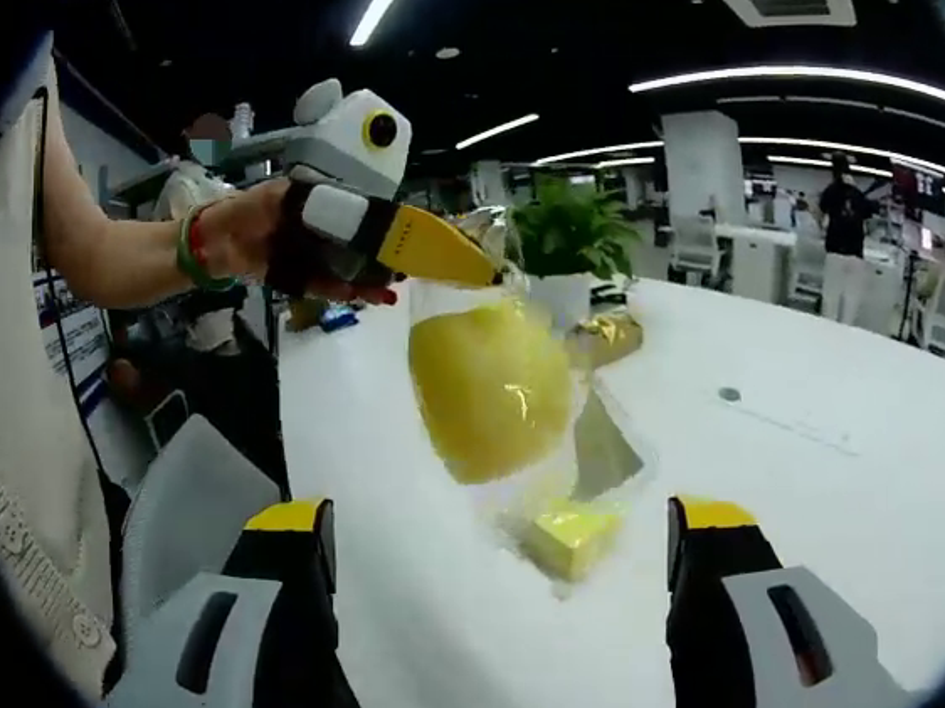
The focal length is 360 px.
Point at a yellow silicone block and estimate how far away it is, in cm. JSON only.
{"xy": [570, 537], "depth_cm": 26.0}
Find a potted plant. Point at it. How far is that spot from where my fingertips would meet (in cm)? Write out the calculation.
Where the fingertips would meet: at (529, 493), depth ~ 12.8 cm
Potted plant: at (574, 234), depth ~ 72.0 cm
Ahead = object depth - fingertip depth = 72.0 - 12.8 = 59.2 cm
Right of the fingertips ~ 14.7 cm
Down from the fingertips ~ -29.8 cm
Distance = sqrt(ahead**2 + right**2 + down**2) = sqrt(59.2**2 + 14.7**2 + (-29.8)**2) = 67.9 cm
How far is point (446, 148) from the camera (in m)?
5.09
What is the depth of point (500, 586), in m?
0.26
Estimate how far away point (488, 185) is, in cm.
535.4
